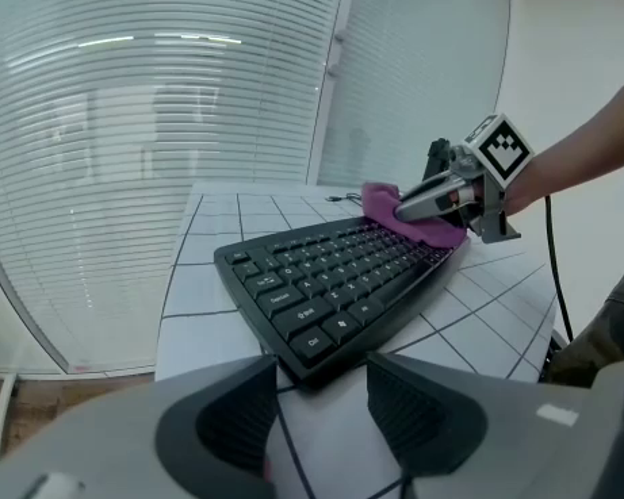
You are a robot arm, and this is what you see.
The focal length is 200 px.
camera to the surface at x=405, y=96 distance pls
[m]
0.576 metres.

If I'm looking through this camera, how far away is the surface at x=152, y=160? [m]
0.412 metres.

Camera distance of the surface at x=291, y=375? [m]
0.097 metres.

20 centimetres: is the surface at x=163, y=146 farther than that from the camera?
Yes.

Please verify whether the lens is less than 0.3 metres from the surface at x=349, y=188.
No.

